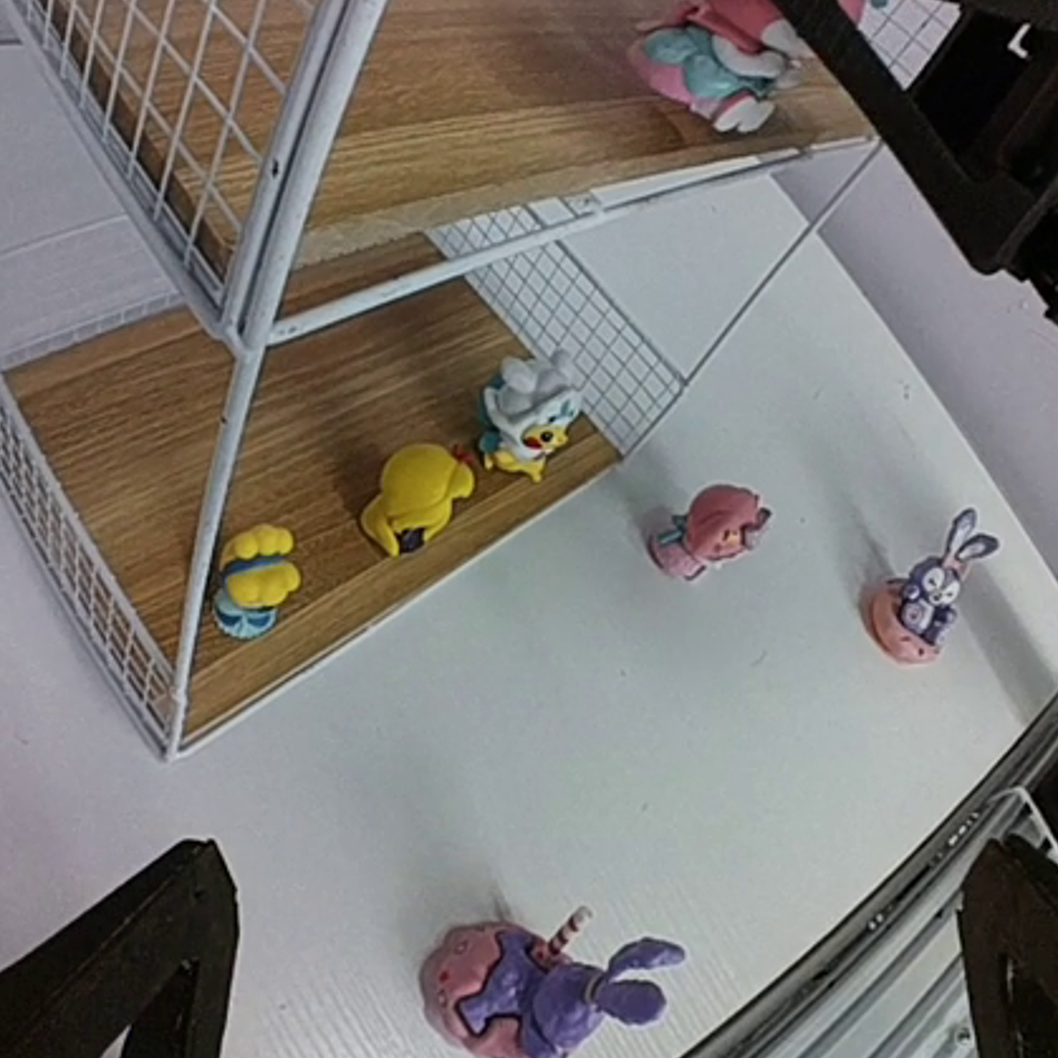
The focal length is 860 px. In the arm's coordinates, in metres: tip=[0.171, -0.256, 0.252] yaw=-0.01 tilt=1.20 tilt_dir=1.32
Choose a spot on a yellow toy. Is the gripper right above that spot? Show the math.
Yellow toy: at (427, 475)
Spot straight below the gripper: (257, 978)
Error right in the picture ≈ 0.024 m
Error up in the picture ≈ 0.200 m
Picture right, in the arm's axes = (cos(yaw), sin(yaw)) = (cos(-0.01), sin(-0.01)) = (1.000, -0.010)
Picture up, in the arm's axes = (-sin(yaw), cos(yaw)) = (0.010, 1.000)
Move = error right × picture right + error up × picture up = 0.024 × (1.000, -0.010) + 0.200 × (0.010, 1.000) = (0.026, 0.200) m
Goal = tip + move = (0.171, -0.256) + (0.026, 0.200) = (0.197, -0.056) m
Length of the move = √(0.026² + 0.200²) = 0.202 m
Lined up (within 0.02 m)? 0.202 ≥ 0.02, so no
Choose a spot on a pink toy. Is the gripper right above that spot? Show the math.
Pink toy: at (723, 51)
Spot straight below the gripper: (257, 978)
Error right in the picture ≈ 0.009 m
Error up in the picture ≈ 0.162 m
Picture right, in the arm's axes = (cos(yaw), sin(yaw)) = (cos(-0.01), sin(-0.01)) = (1.000, -0.010)
Picture up, in the arm's axes = (-sin(yaw), cos(yaw)) = (0.010, 1.000)
Move = error right × picture right + error up × picture up = 0.009 × (1.000, -0.010) + 0.162 × (0.010, 1.000) = (0.011, 0.162) m
Goal = tip + move = (0.171, -0.256) + (0.011, 0.162) = (0.182, -0.094) m
Length of the move = √(0.011² + 0.162²) = 0.162 m
Lined up (within 0.02 m)? 0.162 ≥ 0.02, so no
